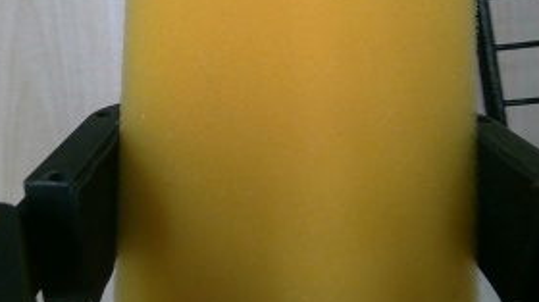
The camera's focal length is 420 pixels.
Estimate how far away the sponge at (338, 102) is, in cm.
7.1
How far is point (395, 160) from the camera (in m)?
0.07
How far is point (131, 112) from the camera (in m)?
0.07
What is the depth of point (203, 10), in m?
0.07
